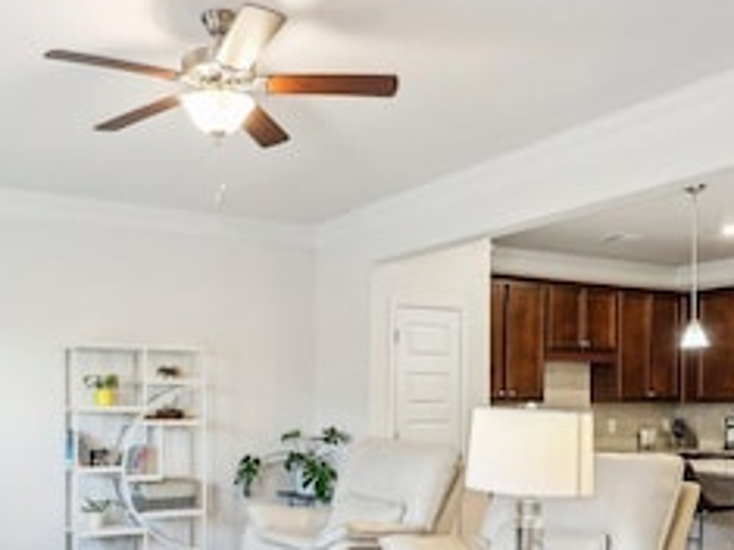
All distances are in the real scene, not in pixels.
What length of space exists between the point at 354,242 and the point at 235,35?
10.7 feet

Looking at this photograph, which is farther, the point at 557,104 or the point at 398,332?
the point at 398,332

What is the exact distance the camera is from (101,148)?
4.46 m

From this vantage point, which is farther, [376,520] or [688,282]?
[688,282]

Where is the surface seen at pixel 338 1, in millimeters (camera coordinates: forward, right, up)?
(3062, -127, 877)

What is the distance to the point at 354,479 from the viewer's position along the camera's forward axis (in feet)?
16.2

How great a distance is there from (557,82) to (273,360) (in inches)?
120

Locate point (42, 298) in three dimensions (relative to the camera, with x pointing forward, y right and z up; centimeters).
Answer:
(524, -209, -15)

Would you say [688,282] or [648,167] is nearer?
[648,167]

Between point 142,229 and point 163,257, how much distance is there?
24 centimetres

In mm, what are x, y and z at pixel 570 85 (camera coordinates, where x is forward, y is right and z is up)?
(3919, 791, 735)

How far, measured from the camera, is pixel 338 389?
6.10 metres

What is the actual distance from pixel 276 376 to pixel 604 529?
2.89 m

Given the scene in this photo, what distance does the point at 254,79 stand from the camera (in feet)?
10.1

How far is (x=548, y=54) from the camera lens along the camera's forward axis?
141 inches

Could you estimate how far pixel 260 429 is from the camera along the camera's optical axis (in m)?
6.01

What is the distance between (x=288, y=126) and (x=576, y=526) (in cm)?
230

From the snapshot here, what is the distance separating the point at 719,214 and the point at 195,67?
4352 mm

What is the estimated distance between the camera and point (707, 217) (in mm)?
6364

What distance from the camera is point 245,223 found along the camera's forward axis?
6123 millimetres

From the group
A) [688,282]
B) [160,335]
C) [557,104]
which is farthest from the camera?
[688,282]

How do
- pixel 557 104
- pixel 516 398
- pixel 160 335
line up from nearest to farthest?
pixel 557 104, pixel 160 335, pixel 516 398

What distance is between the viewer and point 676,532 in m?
3.72
